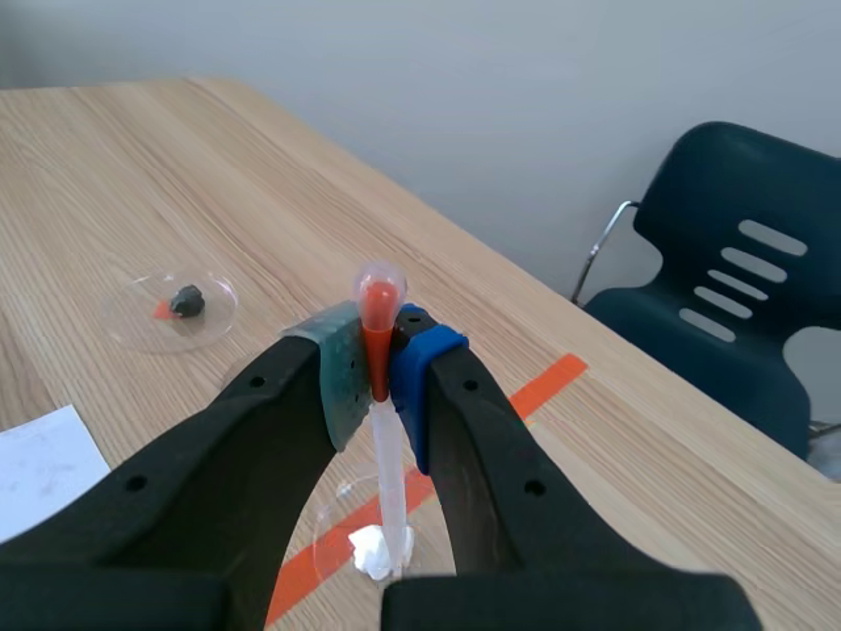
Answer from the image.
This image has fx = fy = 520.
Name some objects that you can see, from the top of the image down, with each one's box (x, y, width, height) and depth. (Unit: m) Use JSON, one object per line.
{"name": "dark green chair", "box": [573, 122, 268, 337], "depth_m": 0.874}
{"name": "clear petri dish", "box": [101, 269, 137, 85], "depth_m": 0.376}
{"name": "small orange piece", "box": [360, 281, 41, 121], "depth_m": 0.096}
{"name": "dark gray stone", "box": [170, 285, 35, 33], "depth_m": 0.377}
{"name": "small orange piece", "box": [151, 300, 25, 19], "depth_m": 0.386}
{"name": "orange tape strip", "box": [267, 355, 319, 271], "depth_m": 0.261}
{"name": "white paper sheet", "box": [0, 405, 109, 138], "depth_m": 0.280}
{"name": "clear petri dish", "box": [310, 464, 145, 158], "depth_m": 0.296}
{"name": "white crumpled paper", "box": [348, 525, 66, 56], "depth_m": 0.270}

